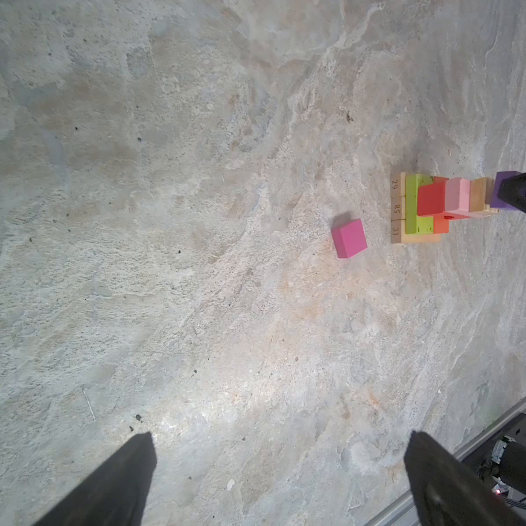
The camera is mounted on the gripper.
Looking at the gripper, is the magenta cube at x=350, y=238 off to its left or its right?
right
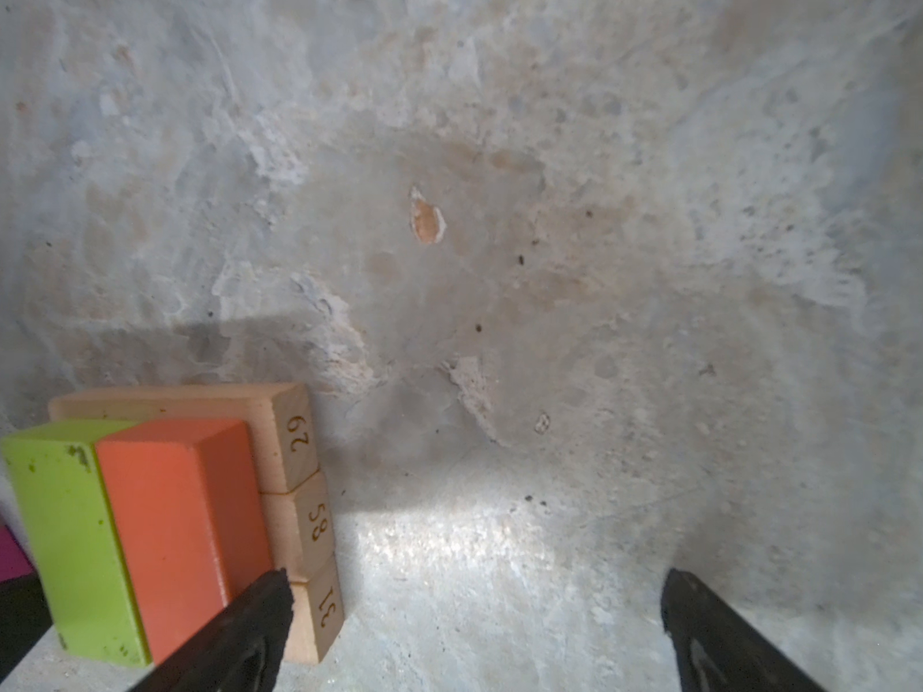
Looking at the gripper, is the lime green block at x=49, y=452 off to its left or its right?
left
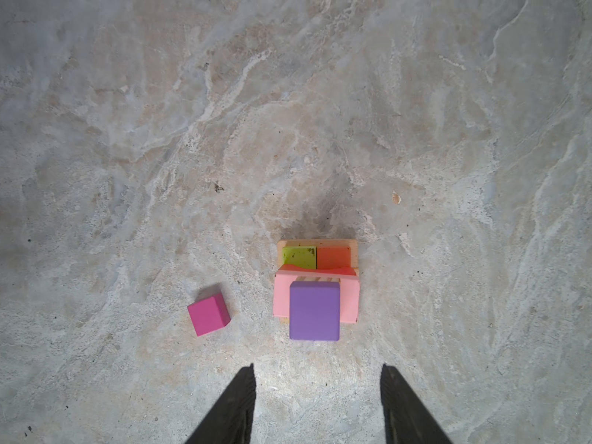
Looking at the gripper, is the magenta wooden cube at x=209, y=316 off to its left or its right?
left
